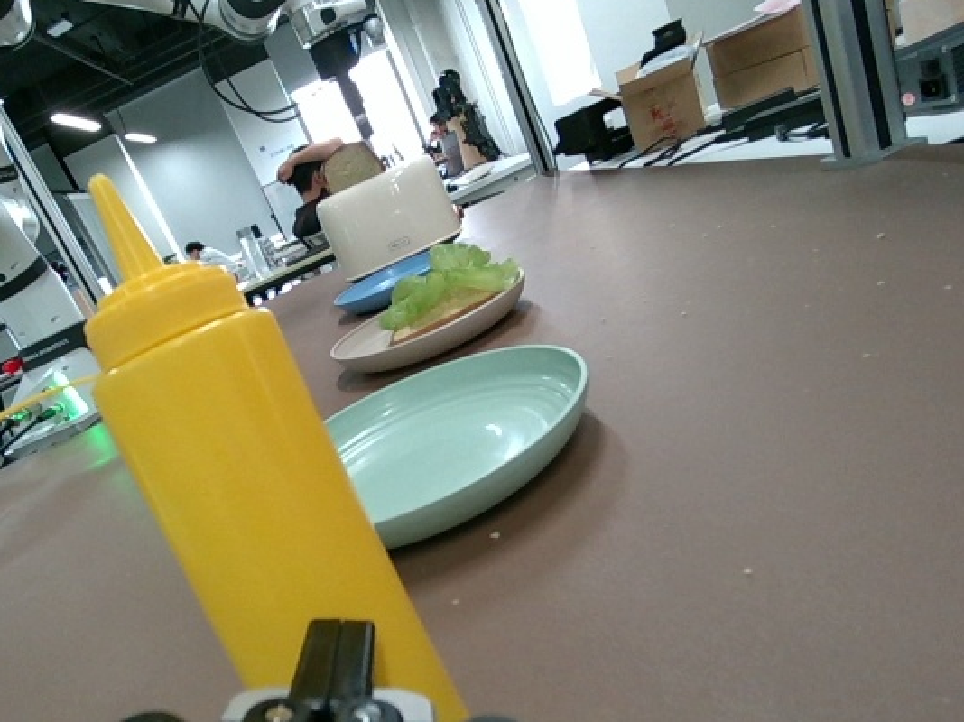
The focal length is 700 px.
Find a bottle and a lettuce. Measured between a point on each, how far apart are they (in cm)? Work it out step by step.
Bottle: pixel (199, 392), depth ≈ 12.5 cm
Lettuce: pixel (461, 266), depth ≈ 66.9 cm
Gap across the image ≈ 16.8 cm
Depth gap = 66.9 − 12.5 = 54.4 cm
Straight-line distance = √(gap across the image² + depth gap²) = √(16.8² + 54.4²) = 56.9 cm
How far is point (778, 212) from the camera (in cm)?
56.8
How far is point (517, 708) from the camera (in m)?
0.21
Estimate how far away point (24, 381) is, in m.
1.12
